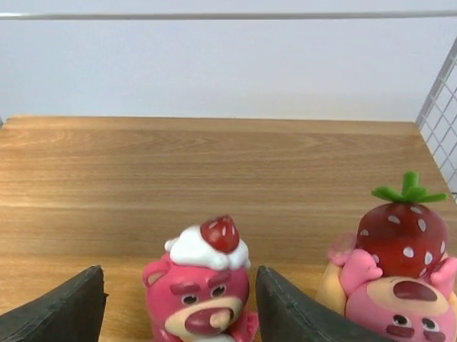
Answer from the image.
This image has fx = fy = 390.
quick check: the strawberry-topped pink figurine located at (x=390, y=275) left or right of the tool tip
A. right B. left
A. right
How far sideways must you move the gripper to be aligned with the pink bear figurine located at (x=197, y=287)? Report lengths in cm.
Right 0.7 cm.
